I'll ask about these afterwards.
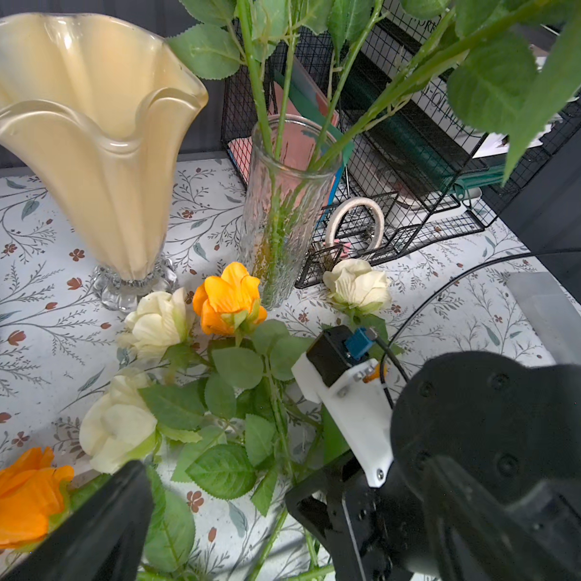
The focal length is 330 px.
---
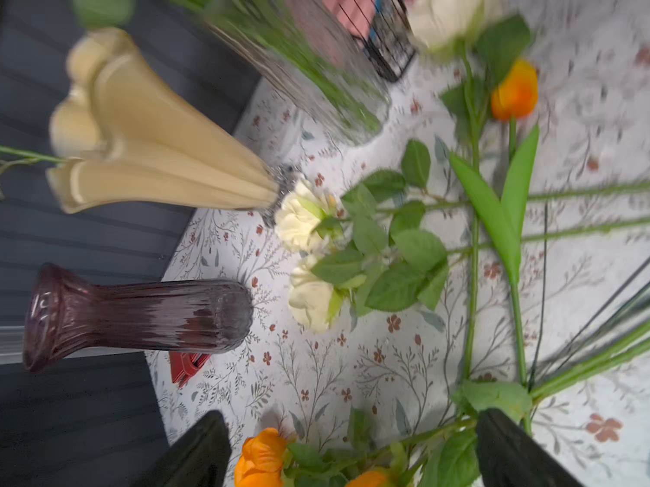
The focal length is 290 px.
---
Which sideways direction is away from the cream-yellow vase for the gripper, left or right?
right
